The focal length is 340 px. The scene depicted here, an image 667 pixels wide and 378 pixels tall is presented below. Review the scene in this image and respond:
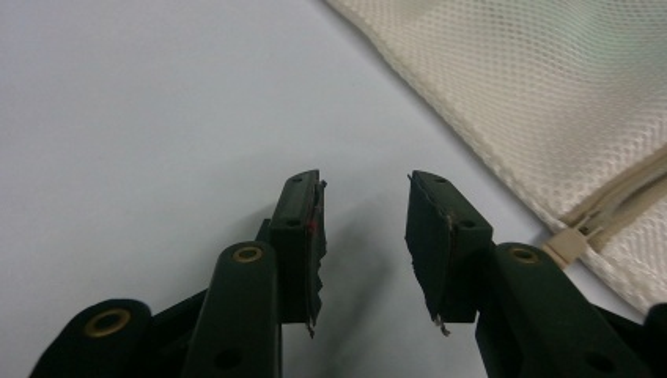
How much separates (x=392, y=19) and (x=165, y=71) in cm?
11.7

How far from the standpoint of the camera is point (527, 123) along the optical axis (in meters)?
0.154

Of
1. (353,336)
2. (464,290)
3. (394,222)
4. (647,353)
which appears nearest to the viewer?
(647,353)

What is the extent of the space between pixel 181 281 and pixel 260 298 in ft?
0.217

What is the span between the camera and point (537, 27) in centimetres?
17.7

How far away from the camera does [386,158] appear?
0.473 feet

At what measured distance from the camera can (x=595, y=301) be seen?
117 millimetres

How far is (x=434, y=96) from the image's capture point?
157 mm

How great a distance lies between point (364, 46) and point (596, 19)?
12.7cm

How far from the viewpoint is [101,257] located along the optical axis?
114 millimetres

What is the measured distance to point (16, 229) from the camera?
0.117 metres

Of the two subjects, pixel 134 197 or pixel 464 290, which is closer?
pixel 464 290

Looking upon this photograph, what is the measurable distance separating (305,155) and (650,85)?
169 millimetres

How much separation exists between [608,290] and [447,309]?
0.272 feet

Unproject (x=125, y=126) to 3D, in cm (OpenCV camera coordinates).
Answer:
(-8.8, -2.6, 14.3)

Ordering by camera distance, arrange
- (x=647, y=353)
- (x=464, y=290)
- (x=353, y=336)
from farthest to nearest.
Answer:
(x=353, y=336) → (x=464, y=290) → (x=647, y=353)

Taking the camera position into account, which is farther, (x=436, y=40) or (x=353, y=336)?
(x=436, y=40)

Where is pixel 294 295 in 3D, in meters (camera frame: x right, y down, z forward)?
(-0.008, 0.023, 0.074)

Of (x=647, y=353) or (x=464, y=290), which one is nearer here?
(x=647, y=353)

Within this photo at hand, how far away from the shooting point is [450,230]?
0.074 m

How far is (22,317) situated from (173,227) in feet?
0.159

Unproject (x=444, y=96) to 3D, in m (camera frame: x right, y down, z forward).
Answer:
(0.050, -0.042, 0.155)

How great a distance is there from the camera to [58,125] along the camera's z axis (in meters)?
0.141
